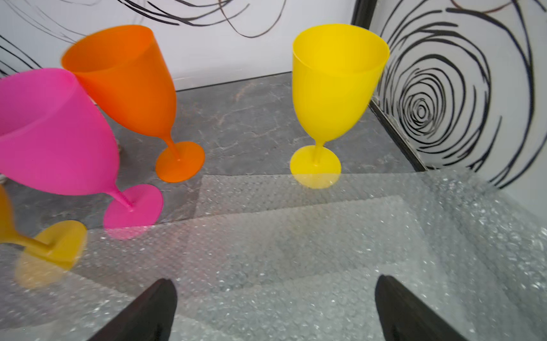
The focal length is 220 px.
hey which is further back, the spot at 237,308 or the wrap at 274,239 wrap at 274,239
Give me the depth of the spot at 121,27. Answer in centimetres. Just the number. 22.3
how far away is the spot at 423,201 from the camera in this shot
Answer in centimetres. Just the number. 28.0
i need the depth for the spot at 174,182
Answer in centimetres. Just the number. 31.3
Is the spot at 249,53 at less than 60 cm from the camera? Yes.
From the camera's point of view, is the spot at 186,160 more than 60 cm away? No.
